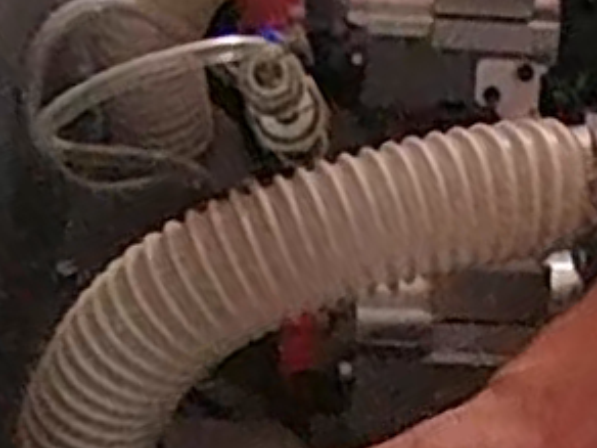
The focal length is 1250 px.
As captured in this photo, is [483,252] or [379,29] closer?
[483,252]

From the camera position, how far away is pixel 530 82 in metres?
0.617

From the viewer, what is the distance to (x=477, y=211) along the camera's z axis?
0.459 metres

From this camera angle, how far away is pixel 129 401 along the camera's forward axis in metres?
0.474

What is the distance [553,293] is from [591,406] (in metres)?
0.158

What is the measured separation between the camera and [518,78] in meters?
0.618

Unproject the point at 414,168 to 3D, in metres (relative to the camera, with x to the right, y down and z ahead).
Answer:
(0.043, -0.021, 0.465)

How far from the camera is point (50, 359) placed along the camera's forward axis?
488mm

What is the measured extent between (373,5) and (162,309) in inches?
10.49

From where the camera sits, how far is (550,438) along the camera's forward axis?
399mm

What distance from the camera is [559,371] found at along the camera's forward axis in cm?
40.2

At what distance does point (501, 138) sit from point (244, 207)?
0.339 feet

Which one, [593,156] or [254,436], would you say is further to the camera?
[254,436]

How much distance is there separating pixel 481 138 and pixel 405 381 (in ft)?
0.410

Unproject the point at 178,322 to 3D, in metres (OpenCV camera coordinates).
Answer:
(-0.043, 0.036, 0.462)

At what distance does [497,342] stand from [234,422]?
0.390ft

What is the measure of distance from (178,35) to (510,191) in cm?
22.0

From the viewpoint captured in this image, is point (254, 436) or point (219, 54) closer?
point (219, 54)

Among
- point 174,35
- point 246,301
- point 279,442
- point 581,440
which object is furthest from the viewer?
point 174,35

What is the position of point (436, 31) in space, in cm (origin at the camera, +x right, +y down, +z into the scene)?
(7.0, -9.8, 63.4)

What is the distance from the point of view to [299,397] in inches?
21.24

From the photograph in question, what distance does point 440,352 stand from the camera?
0.544m

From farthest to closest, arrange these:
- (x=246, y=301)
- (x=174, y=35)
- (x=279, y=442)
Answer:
1. (x=174, y=35)
2. (x=279, y=442)
3. (x=246, y=301)
